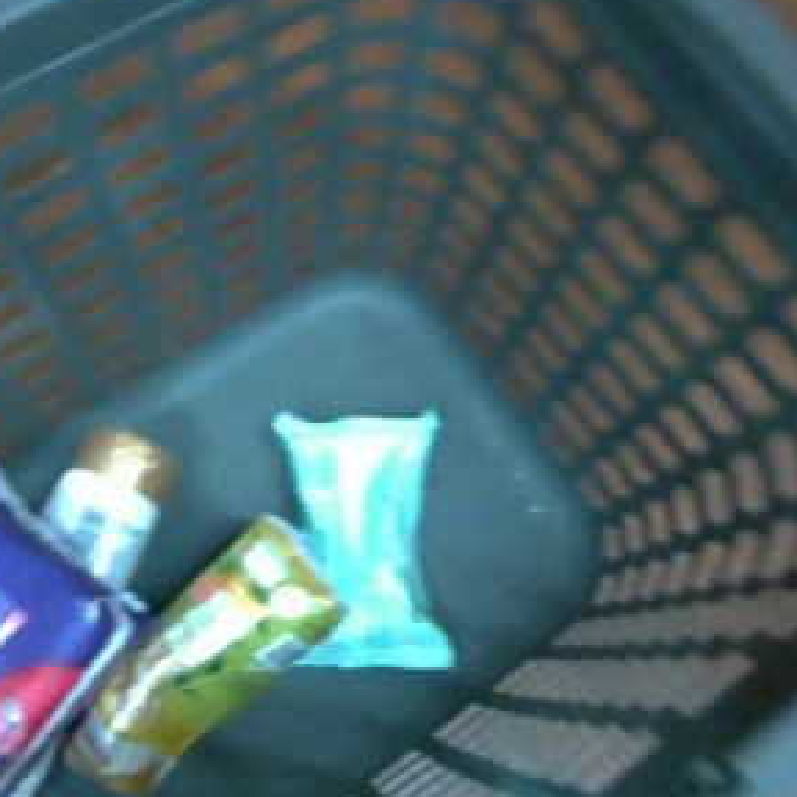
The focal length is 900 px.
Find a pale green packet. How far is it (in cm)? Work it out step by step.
Pixel: (355, 455)
Endpoints: (356, 419), (373, 665)
Apparent size = sqrt((373 - 356)^2 + (665 - 419)^2) = 247 px
True size: about 12.1 cm
Distance = focal length * true size / apparent size = 900 * 12.1 / 247 = 44.1 cm
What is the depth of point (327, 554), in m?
0.436
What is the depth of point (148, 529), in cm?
42.0
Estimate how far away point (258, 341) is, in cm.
48.9
